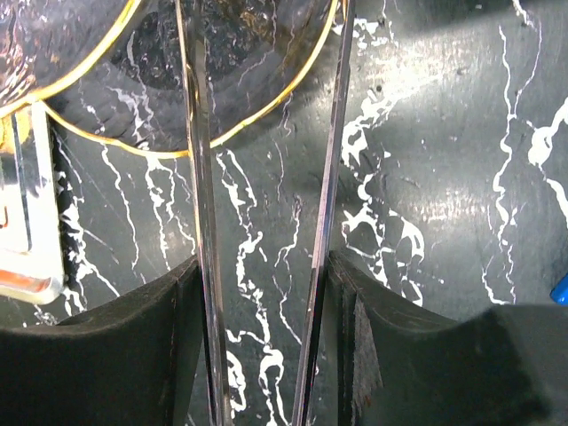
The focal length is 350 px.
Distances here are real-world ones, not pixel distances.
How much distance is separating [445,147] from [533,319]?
0.199 metres

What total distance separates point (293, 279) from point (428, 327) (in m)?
0.199

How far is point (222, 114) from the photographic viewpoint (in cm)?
23.8

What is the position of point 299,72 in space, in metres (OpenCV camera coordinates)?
(0.009, -0.089, 0.216)

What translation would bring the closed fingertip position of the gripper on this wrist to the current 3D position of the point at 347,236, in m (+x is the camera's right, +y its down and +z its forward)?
(0.051, -0.003, 0.092)

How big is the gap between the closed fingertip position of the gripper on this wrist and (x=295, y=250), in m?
0.106

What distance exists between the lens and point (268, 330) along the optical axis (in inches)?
10.99

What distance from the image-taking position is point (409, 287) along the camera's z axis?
240 millimetres

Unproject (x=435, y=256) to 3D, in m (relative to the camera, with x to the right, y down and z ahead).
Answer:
(0.100, 0.027, 0.230)

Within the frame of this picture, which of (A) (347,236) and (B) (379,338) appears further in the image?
(A) (347,236)

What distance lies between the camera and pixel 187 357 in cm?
10.4

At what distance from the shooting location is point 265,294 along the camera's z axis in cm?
27.0

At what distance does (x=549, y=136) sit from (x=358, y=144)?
107mm

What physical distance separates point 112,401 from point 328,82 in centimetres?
20.3

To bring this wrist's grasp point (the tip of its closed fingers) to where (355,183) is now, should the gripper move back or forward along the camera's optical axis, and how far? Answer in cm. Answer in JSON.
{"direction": "forward", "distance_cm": 8.1}

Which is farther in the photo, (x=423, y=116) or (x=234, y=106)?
(x=234, y=106)

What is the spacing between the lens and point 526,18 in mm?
184

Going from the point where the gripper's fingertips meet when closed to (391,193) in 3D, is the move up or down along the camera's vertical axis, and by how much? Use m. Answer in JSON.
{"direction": "up", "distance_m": 0.031}

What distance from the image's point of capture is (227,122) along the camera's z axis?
0.783 ft

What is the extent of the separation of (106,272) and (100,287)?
17 millimetres

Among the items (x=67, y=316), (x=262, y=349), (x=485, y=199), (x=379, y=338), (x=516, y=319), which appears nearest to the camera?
(x=516, y=319)

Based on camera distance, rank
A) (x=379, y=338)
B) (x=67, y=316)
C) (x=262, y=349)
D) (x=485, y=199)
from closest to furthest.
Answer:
(x=379, y=338) < (x=485, y=199) < (x=262, y=349) < (x=67, y=316)

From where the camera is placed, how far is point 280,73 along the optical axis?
0.729 ft

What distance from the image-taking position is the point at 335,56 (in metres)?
0.212

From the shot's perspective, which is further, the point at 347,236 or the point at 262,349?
the point at 262,349

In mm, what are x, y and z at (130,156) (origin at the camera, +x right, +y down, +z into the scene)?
(-119, -46, 267)

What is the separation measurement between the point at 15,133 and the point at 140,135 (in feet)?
0.394
